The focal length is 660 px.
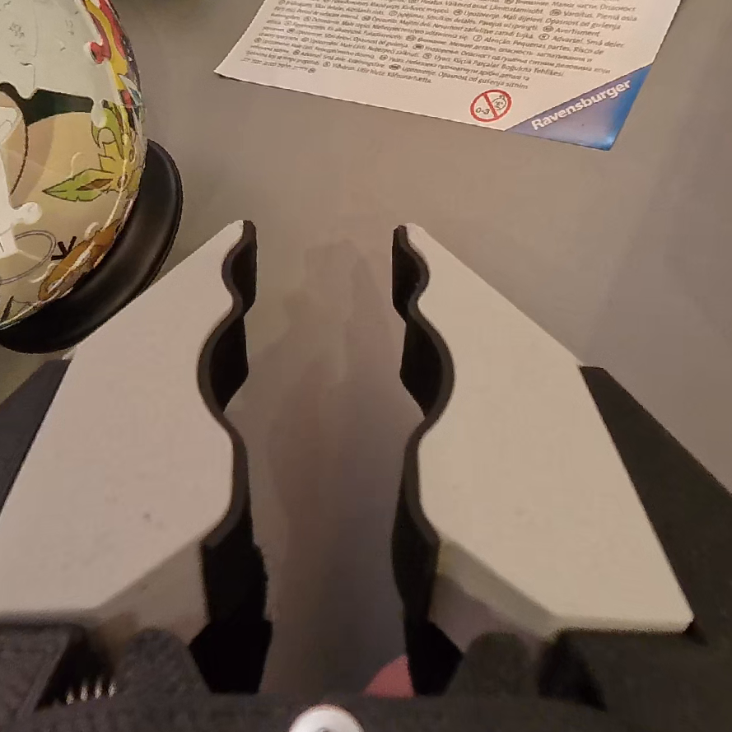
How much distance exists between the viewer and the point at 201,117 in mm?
236

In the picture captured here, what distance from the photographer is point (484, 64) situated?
0.200 metres

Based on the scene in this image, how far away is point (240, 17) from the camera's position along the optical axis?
248 millimetres

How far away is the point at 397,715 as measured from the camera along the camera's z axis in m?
0.056

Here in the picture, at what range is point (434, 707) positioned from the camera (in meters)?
0.056

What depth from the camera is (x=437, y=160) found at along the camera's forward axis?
0.635ft

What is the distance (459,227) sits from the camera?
0.183 m
